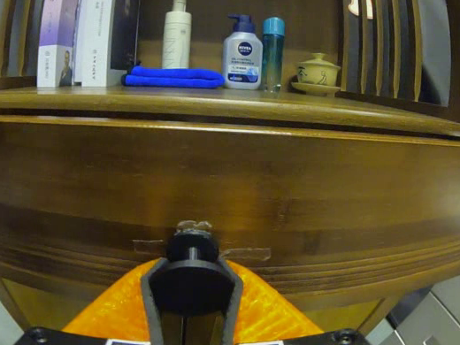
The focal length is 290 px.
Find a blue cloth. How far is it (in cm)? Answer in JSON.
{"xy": [187, 79], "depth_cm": 37.1}
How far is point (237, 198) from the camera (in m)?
0.145
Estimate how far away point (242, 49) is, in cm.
40.5
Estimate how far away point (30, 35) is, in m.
0.331
